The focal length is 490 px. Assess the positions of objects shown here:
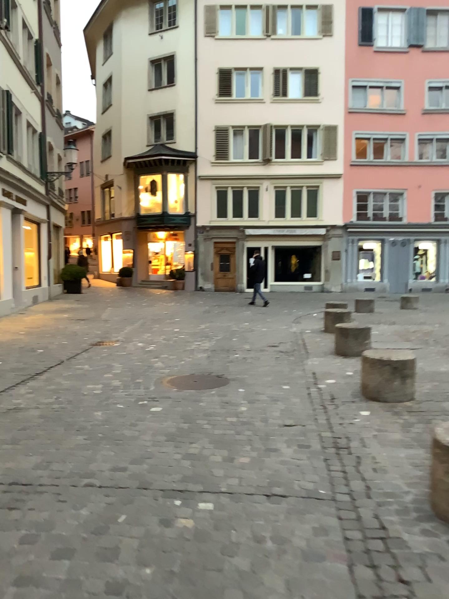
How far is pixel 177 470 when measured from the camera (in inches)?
121

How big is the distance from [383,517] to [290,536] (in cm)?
53

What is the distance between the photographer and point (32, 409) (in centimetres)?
432

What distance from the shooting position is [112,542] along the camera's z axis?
226 centimetres

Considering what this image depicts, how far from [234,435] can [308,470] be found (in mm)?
762

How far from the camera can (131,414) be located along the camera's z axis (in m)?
4.17

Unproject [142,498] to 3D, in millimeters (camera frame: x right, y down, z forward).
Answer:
(-441, 1119, 2691)

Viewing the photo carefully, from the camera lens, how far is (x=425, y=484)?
9.37 ft

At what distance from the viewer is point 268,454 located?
11.0ft

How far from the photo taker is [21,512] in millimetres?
2533

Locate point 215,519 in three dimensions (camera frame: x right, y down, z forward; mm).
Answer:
(-42, 1140, 2486)

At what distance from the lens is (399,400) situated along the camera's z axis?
455 centimetres

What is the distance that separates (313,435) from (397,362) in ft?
4.78

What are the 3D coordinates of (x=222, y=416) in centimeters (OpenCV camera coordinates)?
(-1, 104, 415)

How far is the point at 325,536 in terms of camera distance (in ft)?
7.75
